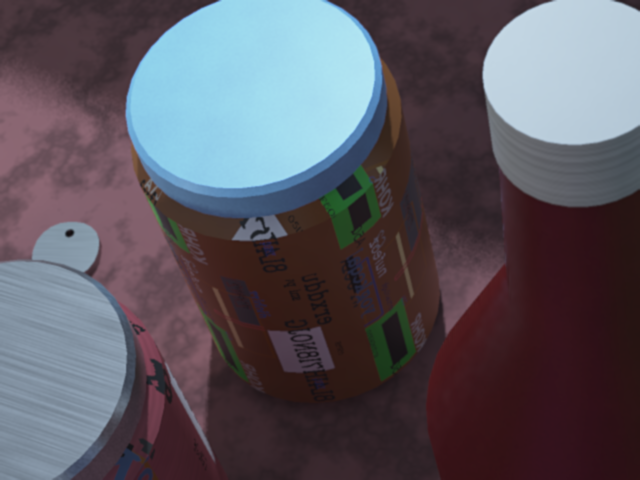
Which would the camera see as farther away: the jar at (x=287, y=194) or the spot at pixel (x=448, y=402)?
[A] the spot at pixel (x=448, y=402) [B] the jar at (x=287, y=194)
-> B
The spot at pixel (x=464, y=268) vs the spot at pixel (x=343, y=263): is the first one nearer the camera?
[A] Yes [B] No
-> B
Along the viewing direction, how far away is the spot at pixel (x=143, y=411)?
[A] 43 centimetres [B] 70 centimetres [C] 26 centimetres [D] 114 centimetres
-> A
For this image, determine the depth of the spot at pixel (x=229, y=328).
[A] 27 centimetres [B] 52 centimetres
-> B
